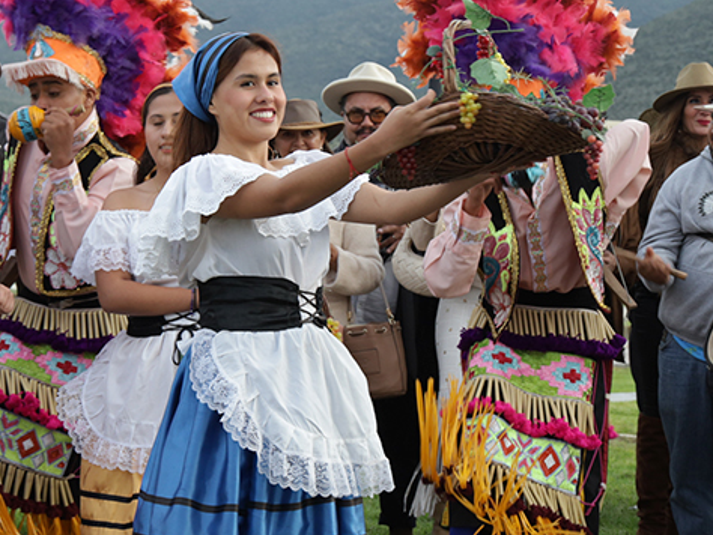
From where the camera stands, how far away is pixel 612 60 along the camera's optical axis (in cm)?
407

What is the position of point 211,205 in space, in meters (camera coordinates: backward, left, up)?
(-2.85, 0.36, 0.16)

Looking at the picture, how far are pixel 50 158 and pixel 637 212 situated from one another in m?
2.99

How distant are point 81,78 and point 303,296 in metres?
1.77

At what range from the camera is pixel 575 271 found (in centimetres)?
411

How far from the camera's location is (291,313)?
9.90 feet

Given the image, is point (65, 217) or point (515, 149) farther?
point (65, 217)

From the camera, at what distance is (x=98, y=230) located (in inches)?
153

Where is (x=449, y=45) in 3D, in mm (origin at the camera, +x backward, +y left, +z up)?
(-2684, -217, 519)

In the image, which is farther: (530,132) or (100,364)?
(100,364)

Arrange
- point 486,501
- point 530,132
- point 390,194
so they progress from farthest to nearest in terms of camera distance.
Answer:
point 486,501 > point 390,194 > point 530,132

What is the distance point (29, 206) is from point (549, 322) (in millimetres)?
2028

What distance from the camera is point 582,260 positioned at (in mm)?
3880

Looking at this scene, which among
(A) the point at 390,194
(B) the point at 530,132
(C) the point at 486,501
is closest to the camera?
(B) the point at 530,132

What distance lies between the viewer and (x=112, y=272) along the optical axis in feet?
12.6

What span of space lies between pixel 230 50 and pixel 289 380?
894 millimetres

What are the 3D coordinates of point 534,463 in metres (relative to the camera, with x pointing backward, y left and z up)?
(-3.95, -0.62, -0.68)

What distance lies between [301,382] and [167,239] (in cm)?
52

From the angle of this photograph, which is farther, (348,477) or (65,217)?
(65,217)

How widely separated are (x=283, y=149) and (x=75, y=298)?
204 centimetres

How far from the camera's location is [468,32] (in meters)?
3.16

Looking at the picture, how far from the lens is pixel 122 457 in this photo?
3.86m

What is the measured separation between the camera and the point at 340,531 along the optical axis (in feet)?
9.70
